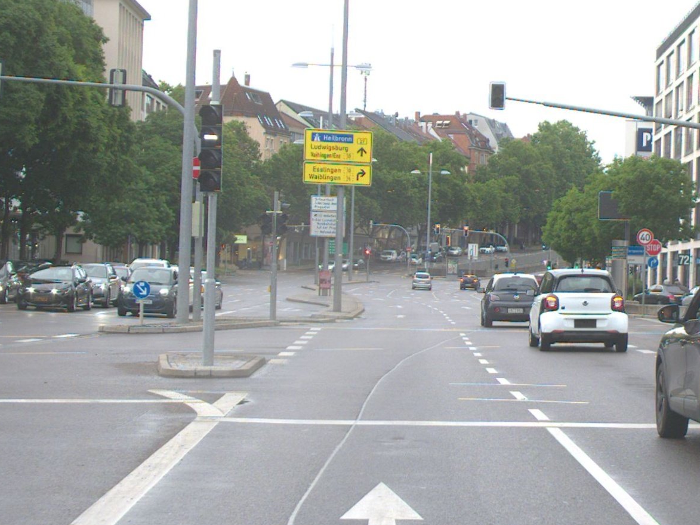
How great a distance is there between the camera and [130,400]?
22.8 meters

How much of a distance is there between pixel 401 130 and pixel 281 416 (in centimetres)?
5673

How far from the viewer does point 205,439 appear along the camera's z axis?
17.7 meters

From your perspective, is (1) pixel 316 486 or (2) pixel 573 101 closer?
(1) pixel 316 486

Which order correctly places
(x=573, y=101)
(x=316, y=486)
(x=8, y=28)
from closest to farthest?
(x=316, y=486) < (x=573, y=101) < (x=8, y=28)

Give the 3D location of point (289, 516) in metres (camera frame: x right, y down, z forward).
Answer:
(-0.38, 1.58, 12.83)

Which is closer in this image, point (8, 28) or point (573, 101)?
point (573, 101)

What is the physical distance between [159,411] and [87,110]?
193 feet

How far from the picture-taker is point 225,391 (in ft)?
78.3

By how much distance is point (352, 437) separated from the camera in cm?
1805

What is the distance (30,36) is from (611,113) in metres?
26.7

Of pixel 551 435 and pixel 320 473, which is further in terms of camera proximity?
pixel 551 435

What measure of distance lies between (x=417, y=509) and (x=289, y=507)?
82cm

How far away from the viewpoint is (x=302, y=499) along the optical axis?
13.3 metres

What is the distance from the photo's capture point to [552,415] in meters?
20.6

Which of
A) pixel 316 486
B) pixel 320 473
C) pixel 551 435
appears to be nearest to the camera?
pixel 316 486

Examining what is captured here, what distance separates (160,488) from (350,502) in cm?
146

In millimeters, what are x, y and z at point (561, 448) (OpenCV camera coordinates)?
(1745, 1526, 16781)

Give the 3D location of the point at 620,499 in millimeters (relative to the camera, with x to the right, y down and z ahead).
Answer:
(1802, 1569, 13573)

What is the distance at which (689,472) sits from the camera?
15.3 meters

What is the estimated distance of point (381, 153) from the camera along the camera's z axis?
7621cm

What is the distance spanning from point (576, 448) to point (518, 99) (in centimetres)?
3774

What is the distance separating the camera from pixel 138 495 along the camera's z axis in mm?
13501
